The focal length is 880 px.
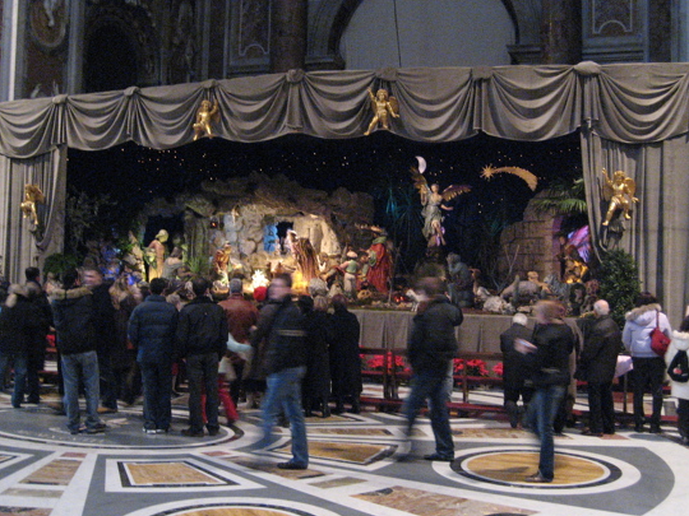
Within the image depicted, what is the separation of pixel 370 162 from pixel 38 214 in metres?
6.04

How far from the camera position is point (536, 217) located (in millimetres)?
15293

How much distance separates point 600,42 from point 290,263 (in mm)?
7884

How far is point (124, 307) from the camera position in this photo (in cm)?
975

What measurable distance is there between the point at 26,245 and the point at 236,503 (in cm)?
1133

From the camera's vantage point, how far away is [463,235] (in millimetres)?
16120

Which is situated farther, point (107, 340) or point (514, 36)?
point (514, 36)

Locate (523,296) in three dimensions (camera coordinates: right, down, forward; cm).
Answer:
(279, 60, 1363)

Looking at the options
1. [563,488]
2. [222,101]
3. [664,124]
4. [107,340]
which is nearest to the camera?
[563,488]

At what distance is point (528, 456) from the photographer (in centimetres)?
742

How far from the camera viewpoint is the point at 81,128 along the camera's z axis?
49.5ft

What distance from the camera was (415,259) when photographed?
16.3 metres

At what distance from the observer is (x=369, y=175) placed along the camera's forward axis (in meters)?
16.6

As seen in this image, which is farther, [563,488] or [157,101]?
[157,101]

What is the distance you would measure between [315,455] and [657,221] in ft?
21.6

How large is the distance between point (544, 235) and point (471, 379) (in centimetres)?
537

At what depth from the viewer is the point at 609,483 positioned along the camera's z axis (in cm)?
648

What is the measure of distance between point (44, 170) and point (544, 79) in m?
8.83

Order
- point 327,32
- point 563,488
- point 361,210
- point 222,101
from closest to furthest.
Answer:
point 563,488 < point 222,101 < point 361,210 < point 327,32

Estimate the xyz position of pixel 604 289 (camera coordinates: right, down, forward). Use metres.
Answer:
(3.46, 0.43, 11.66)

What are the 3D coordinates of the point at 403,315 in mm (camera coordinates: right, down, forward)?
(894, 865, 13240)

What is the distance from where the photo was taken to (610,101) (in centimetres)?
1191

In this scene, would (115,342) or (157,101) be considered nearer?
(115,342)
